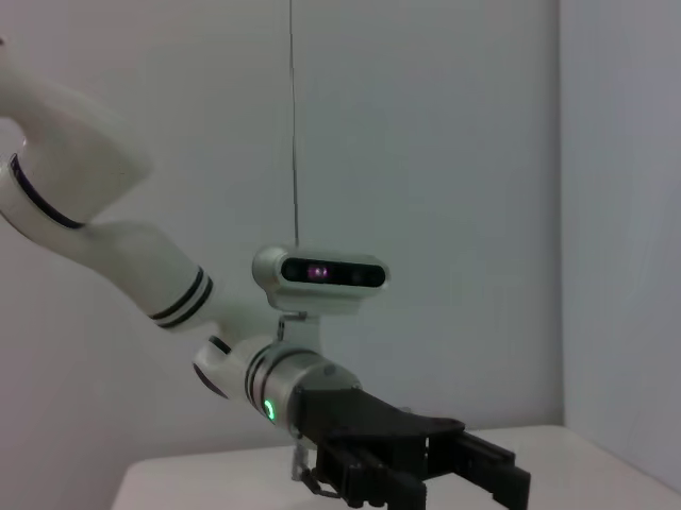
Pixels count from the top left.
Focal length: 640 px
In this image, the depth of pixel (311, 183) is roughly 0.796 metres.
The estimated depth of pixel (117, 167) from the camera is 0.404 metres.
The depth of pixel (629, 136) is 0.723 metres.
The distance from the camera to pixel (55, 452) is 0.759 metres.
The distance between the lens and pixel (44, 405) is 0.752 metres.
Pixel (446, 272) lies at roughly 0.838 metres from the camera.
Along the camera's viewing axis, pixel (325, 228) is 0.803 metres out.
